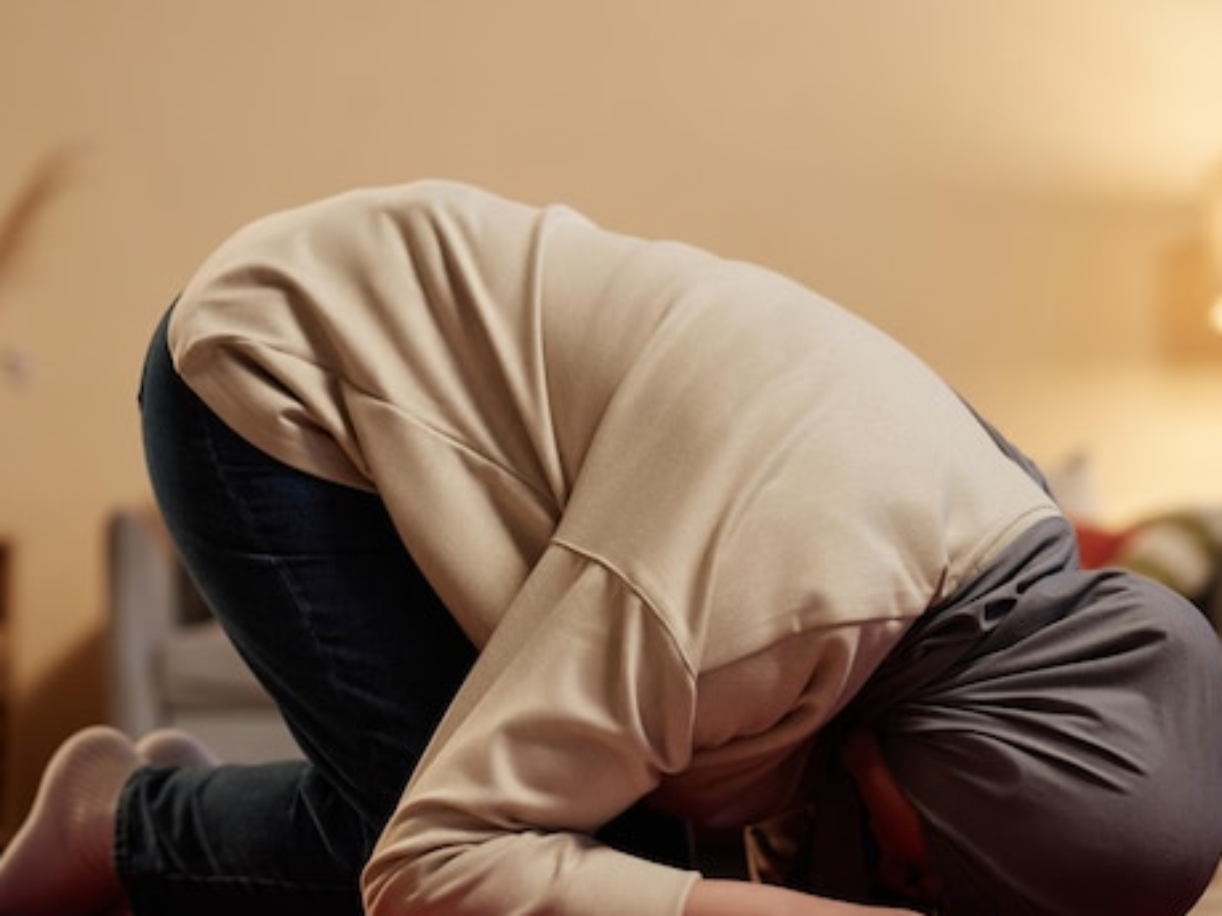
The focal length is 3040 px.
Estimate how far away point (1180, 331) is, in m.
5.912
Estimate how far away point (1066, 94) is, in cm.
598.2
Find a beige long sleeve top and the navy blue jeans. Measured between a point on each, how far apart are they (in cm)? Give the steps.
Beige long sleeve top: at (595, 525), depth ≈ 256.3 cm
Navy blue jeans: at (307, 661), depth ≈ 273.2 cm
Offset in the image plane ≈ 28.9 cm
Depth offset = 273.2 - 256.3 = 16.9 cm
Total distance = √(offset in the image plane² + depth offset²) = √(28.9² + 16.9²) = 33.5 cm
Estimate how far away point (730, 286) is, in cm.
268.8
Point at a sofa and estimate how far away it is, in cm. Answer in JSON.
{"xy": [251, 725], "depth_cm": 484.4}
